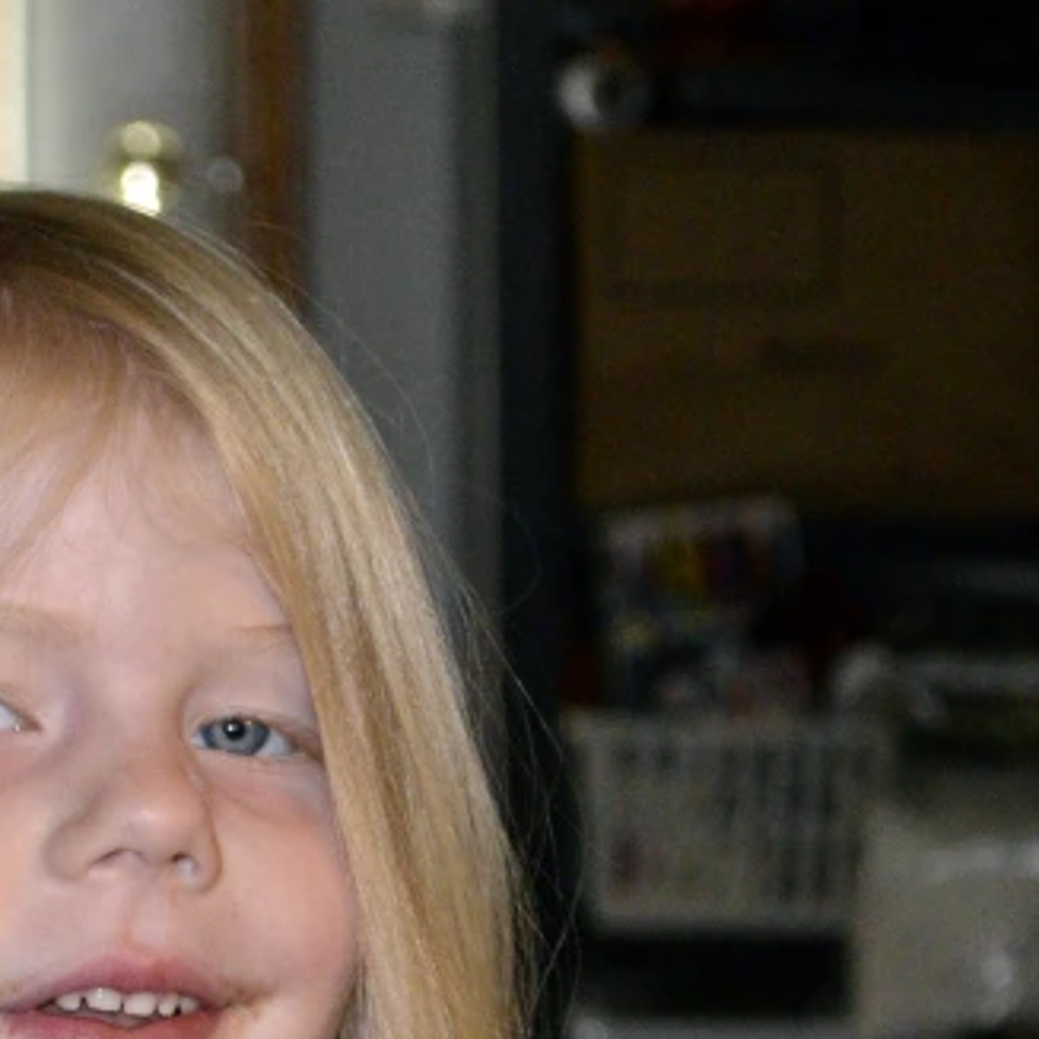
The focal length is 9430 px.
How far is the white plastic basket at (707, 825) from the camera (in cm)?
371.5
